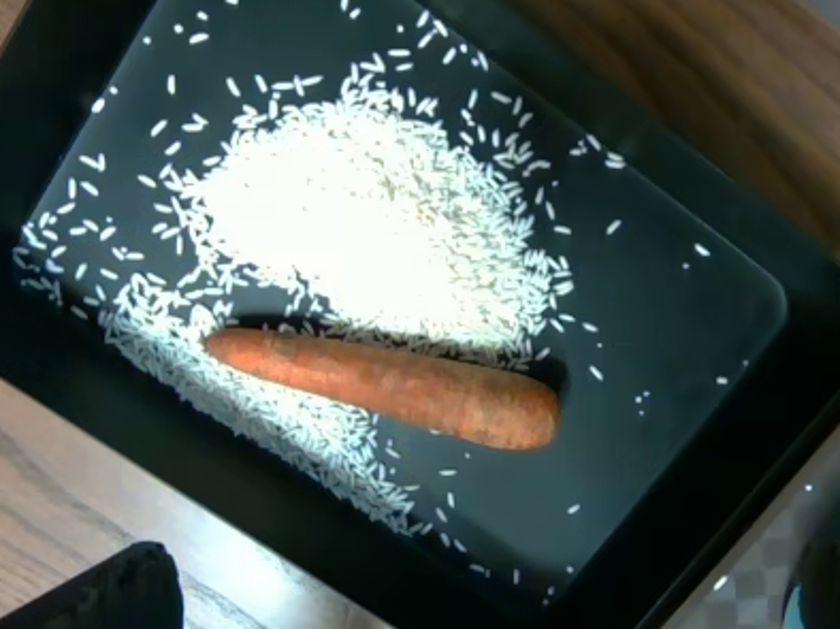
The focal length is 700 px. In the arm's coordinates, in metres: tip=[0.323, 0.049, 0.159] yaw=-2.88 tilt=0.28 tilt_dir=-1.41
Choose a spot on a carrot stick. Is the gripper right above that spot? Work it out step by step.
Carrot stick: at (487, 406)
Going straight down, the gripper lands at: (470, 343)
Gap right in the image ≈ 0.006 m
Gap up in the image ≈ -0.018 m
Image right, in the arm's axes = (cos(yaw), sin(yaw)) = (cos(-2.88), sin(-2.88)) = (-0.966, -0.259)
Image up, in the arm's axes = (-sin(yaw), cos(yaw)) = (0.259, -0.966)
Move = gap right × image right + gap up × image up = 0.006 × (-0.966, -0.259) + (-0.018) × (0.259, -0.966) = (-0.010, 0.016) m
Goal = tip + move = (0.323, 0.049) + (-0.010, 0.016) = (0.313, 0.065) m
Length of the move = √((-0.010)² + 0.016²) = 0.019 m
Lined up (within 0.02 m)? 0.019 < 0.02, so yes
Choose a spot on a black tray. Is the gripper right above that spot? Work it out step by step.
Black tray: at (747, 316)
Going straight down, the gripper lands at: (470, 343)
Gap right in the image ≈ 0.103 m
Gap up in the image ≈ 0.011 m
Image right, in the arm's axes = (cos(yaw), sin(yaw)) = (cos(-2.88), sin(-2.88)) = (-0.966, -0.259)
Image up, in the arm's axes = (-sin(yaw), cos(yaw)) = (0.259, -0.966)
Move = gap right × image right + gap up × image up = 0.103 × (-0.966, -0.259) + 0.011 × (0.259, -0.966) = (-0.097, -0.037) m
Goal = tip + move = (0.323, 0.049) + (-0.097, -0.037) = (0.226, 0.012) m
Length of the move = √((-0.097)² + (-0.037)²) = 0.104 m
Lined up (within 0.02 m)? 0.104 ≥ 0.02, so no
